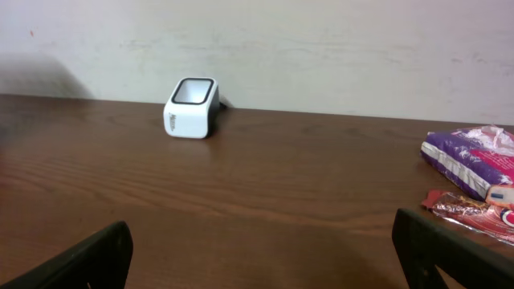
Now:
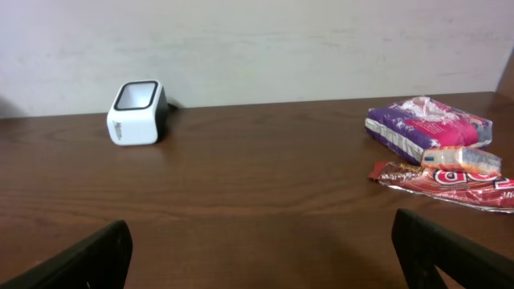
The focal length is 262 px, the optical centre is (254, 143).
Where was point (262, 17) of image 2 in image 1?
[324, 26]
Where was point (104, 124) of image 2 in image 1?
[160, 115]
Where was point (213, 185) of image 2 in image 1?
[257, 187]
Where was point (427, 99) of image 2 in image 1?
[500, 130]
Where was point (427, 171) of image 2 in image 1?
[493, 209]
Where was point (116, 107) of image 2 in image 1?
[173, 100]
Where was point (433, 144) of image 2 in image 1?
[503, 180]
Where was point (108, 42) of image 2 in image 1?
[173, 39]
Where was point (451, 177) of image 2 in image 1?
out of view
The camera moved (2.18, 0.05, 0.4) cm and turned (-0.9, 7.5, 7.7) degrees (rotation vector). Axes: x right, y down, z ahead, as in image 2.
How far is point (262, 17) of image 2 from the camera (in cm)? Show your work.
In image 1: (324, 26)
Lens distortion: small
Corrected for the turn = (324, 26) rotated by (0.9, -7.5, -7.7) degrees = (273, 18)
Disparity in x = 273 − 262 = 11 px
Pixels from centre = 273 − 254 = 19 px
Depth = (focal length × move right − pixels from centre × move ahead) / disparity = (262 × 2.18 − 19 × 0.4) / 11 = (571.16 − 7.6) / 11 = 563.56 / 11 = 51.2 cm
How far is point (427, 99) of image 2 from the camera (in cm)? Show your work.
In image 1: (500, 130)
Lens distortion: small
Corrected for the turn = (500, 130) rotated by (0.9, -7.5, -7.7) degrees = (439, 100)
Disparity in x = 439 − 427 = 12 px
Pixels from centre = 439 − 254 = 185 px
Depth = (focal length × move right − pixels from centre × move ahead) / disparity = (262 × 2.18 − 185 × 0.4) / 12 = (571.16 − 74) / 12 = 497.16 / 12 = 41.4 cm
